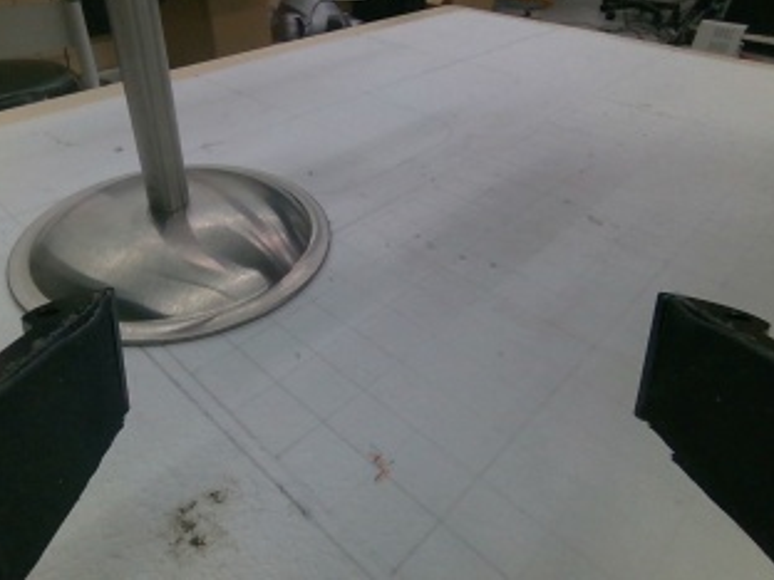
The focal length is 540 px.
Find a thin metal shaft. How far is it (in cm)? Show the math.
Location: (147, 83)
Edge pixels: (127, 101), (170, 93)
Apparent size = sqrt((170 - 127)^2 + (101 - 93)^2) = 44 px
Actual size ≈ 1.9 cm
Depth = focal length * actual size / apparent size = 540 * 1.9 / 44 = 23.3 cm
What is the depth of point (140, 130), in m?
0.233
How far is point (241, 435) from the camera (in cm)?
17.3
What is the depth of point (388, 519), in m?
0.151
